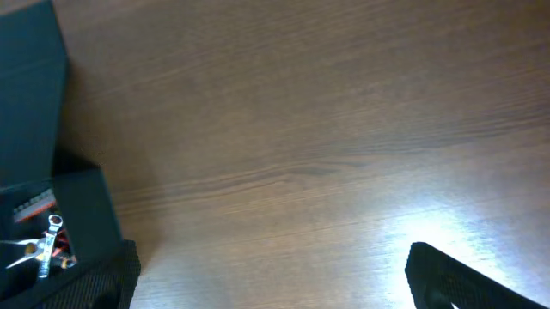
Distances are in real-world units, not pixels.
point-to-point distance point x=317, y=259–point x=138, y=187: 27.6cm
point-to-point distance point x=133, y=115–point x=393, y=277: 42.3cm
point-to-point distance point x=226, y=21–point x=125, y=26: 14.3cm
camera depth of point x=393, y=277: 37.4cm
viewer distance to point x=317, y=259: 38.4cm
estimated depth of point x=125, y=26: 37.8cm
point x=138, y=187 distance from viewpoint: 40.6cm
